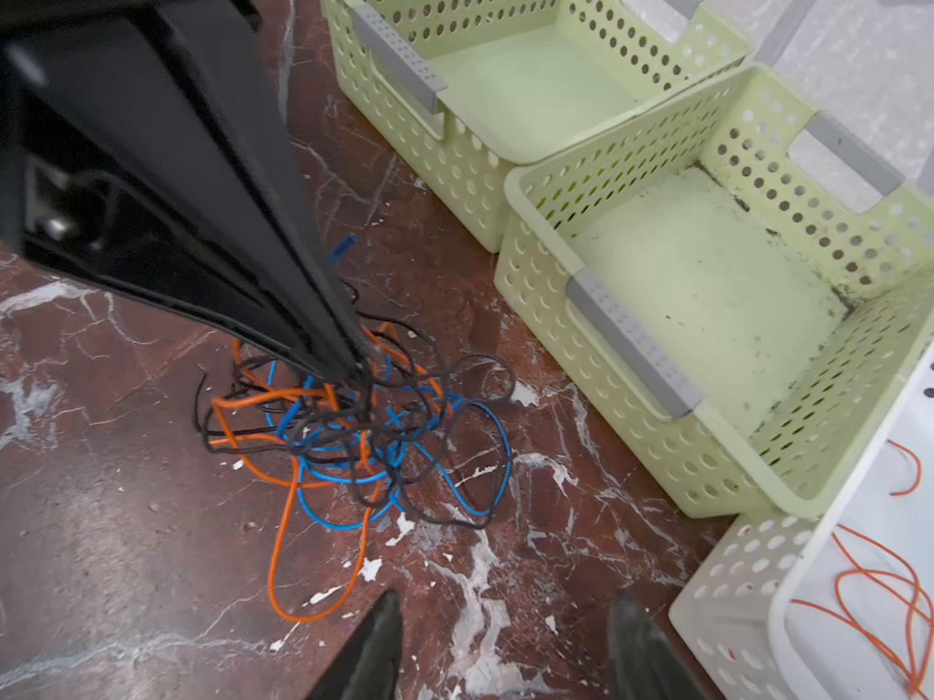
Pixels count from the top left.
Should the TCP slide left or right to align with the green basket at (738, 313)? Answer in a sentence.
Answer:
To line up with the green basket at (738, 313), the gripper must shift right.
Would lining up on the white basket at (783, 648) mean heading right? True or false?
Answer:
true
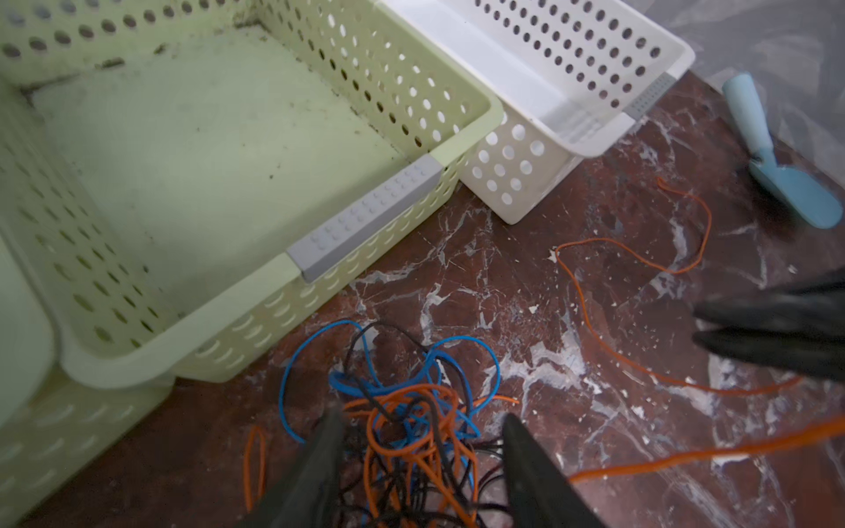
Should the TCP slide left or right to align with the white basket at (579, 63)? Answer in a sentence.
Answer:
To line up with the white basket at (579, 63), the gripper must shift right.
